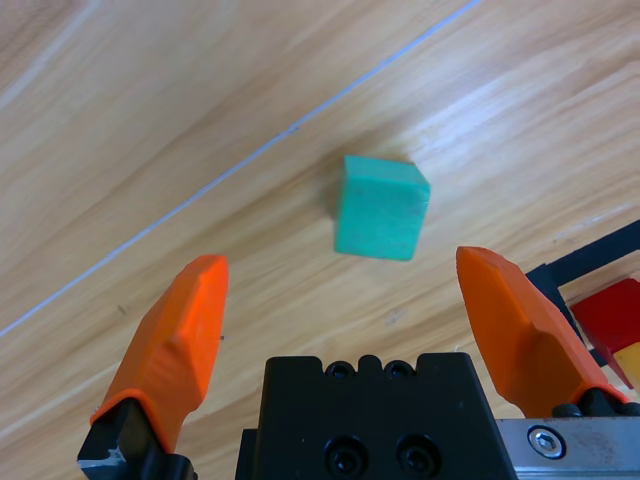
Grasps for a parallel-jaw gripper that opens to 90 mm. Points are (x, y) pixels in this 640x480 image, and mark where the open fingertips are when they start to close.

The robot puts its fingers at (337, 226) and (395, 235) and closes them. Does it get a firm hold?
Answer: No

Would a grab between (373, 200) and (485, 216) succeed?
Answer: No

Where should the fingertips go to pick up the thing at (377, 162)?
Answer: [[317, 190], [432, 206]]

